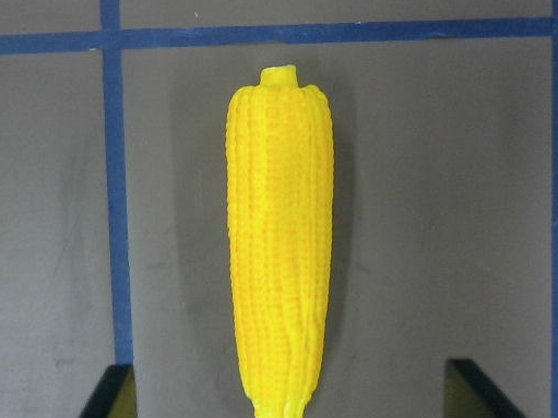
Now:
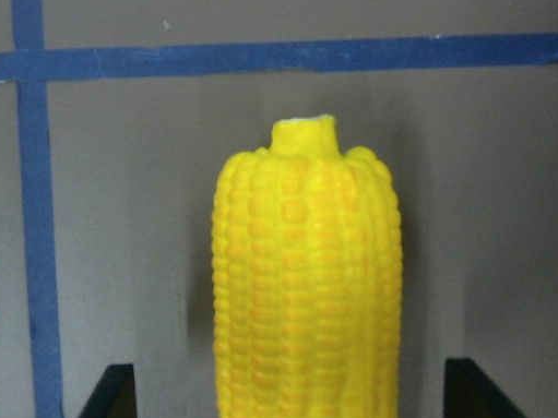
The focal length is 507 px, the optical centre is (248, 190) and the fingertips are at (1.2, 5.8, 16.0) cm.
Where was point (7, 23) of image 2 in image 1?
[96, 12]
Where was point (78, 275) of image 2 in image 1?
[139, 172]
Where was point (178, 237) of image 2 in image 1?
[201, 145]
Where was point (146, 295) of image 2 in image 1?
[181, 184]
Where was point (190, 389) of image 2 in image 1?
[208, 243]
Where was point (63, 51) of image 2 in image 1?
[132, 30]
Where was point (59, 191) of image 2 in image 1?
[128, 119]
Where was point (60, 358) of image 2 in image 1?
[127, 226]
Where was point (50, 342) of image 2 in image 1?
[121, 215]
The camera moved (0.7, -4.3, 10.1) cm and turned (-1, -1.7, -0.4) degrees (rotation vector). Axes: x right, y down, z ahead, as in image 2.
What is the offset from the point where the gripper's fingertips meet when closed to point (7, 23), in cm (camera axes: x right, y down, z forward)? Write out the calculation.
Same point in image 1: (96, 12)
Lens distortion: small
Without the rotation = (96, 12) rotated by (1, 1.7, 0.4) degrees = (113, 3)
Parallax in x = 113 - 7 = 106 px
Pixels from centre = 113 - 248 = -135 px
Depth = (focal length * move right - pixels from centre * move ahead) / parallax = (507 * 0.7 - (-135) * 10.1) / 106 = (354.9 - (-1363.5)) / 106 = 1718.4 / 106 = 16.2 cm
Right of the camera = (x - centre x) * depth / focal length = (7 - 248) * 16.2 / 507 = -7.7 cm
Down from the camera = (y - centre y) * depth / focal length = (23 - 190) * 16.2 / 507 = -5.3 cm
From the fingertips = (right, down, depth) - fingertips = (-7.7, -5.3, 16.2) - (1.2, 5.8, 16.0) = (-8.9, -11.1, 0.2) cm
If I closed now, would that point be between the fingertips? no
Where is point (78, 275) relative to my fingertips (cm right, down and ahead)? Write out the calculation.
Same point in image 1: (139, 172)
Lens distortion: small
Without the rotation = (139, 172) rotated by (1, 1.7, 0.4) degrees = (155, 163)
Parallax in y = 163 - 275 = -112 px
Pixels from centre = 163 - 190 = -27 px
Depth = (focal length * move down - pixels from centre * move ahead) / parallax = (507 * (-4.3) - (-27) * 10.1) / (-112) = (-2180.1 - (-272.7)) / (-112) = -1907.4 / (-112) = 17.0 cm
Right of the camera = (x - centre x) * depth / focal length = (78 - 248) * 17.0 / 507 = -5.7 cm
Down from the camera = (y - centre y) * depth / focal length = (275 - 190) * 17.0 / 507 = 2.9 cm
From the fingertips = (right, down, depth) - fingertips = (-5.7, 2.9, 17.0) - (1.2, 5.8, 16.0) = (-6.9, -2.9, 1.0) cm
If I closed now, would that point be between the fingertips? no
